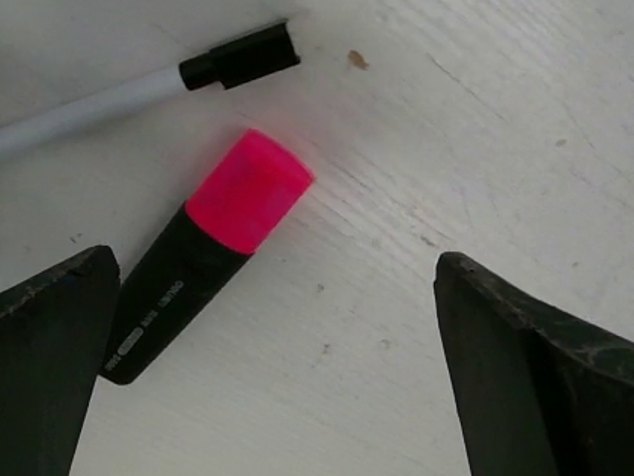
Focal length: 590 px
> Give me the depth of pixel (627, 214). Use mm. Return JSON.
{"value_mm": 203}
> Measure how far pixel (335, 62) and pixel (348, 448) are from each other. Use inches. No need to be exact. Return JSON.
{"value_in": 6}
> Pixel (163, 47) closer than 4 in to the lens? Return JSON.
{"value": false}
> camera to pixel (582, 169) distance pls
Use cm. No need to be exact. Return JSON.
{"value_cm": 19}
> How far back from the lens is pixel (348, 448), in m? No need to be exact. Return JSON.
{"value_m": 0.25}
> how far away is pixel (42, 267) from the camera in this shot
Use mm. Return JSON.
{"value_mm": 200}
